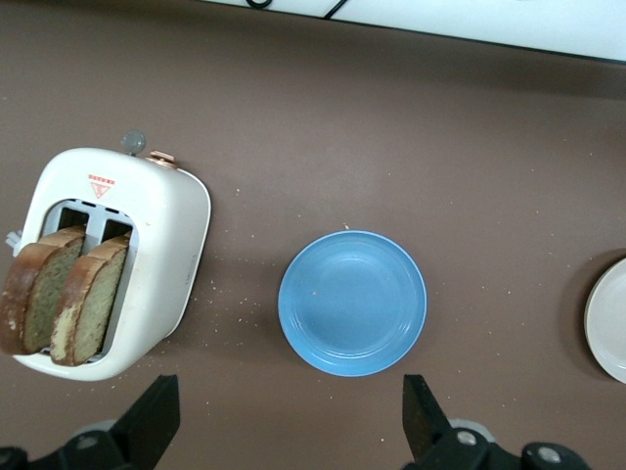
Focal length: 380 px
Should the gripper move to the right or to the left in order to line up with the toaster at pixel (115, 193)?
Left.
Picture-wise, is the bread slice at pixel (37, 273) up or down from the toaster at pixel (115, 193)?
Down.
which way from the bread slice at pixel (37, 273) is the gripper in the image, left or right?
Right.
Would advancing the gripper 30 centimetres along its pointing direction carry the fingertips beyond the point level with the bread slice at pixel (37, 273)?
Yes.
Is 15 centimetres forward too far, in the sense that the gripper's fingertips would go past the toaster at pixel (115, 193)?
No.
